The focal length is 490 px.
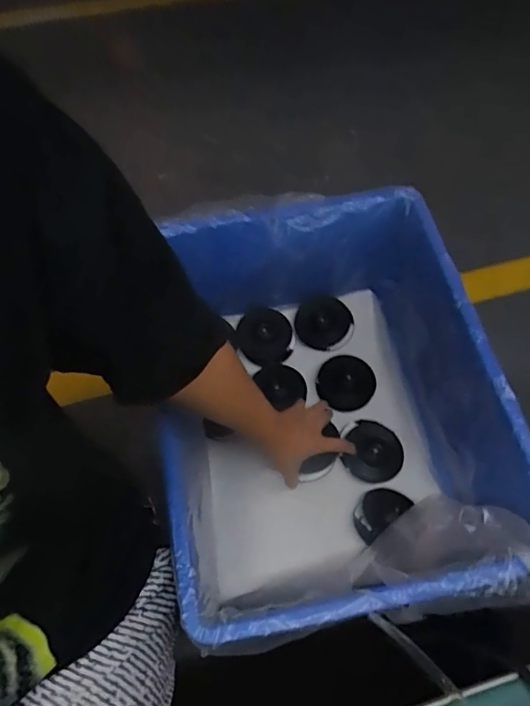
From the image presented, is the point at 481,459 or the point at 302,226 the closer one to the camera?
the point at 481,459

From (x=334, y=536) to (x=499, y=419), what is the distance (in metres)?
0.28

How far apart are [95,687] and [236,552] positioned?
0.843 feet

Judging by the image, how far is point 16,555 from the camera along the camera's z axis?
0.36 meters

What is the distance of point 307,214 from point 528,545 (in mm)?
495

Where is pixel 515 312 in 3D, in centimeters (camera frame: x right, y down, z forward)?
(68.9, -10.9, 135.5)

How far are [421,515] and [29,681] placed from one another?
0.48m

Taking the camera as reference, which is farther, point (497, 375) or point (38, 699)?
point (497, 375)

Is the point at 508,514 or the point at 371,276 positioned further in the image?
the point at 371,276

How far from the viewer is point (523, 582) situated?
0.47 meters

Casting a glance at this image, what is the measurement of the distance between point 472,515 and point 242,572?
11.92 inches

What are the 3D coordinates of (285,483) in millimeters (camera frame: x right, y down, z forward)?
(32, 197, 715)

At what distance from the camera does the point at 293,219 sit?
2.295 feet

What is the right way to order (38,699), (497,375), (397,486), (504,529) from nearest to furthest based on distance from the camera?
1. (38,699)
2. (504,529)
3. (497,375)
4. (397,486)

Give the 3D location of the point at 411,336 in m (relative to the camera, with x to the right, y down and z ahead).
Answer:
(0.239, -0.025, 0.800)

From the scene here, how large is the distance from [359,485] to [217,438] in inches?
9.31

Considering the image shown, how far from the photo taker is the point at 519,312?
1.35 meters

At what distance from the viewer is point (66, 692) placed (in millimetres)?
410

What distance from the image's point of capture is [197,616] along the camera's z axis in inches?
17.83

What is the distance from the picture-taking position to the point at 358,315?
2.928 feet

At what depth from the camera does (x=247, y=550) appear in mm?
649

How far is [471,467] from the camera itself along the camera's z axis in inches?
25.19

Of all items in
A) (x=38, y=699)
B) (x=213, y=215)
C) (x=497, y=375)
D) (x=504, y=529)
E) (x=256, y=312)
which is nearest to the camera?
(x=38, y=699)
